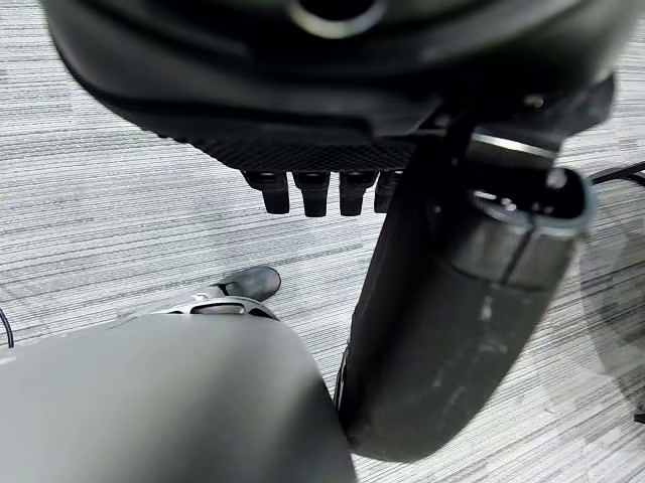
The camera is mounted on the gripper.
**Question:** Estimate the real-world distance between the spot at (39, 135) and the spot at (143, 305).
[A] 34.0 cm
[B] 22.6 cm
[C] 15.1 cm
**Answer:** A

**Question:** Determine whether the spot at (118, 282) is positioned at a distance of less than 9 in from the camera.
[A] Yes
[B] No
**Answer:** B

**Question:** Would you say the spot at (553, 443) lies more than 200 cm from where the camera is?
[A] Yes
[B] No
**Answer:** B

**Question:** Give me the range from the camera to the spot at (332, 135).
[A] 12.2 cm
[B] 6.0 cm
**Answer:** B

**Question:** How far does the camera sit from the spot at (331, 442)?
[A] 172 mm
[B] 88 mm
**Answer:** B

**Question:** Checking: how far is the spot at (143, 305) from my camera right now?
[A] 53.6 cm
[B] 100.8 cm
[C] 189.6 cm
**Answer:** A

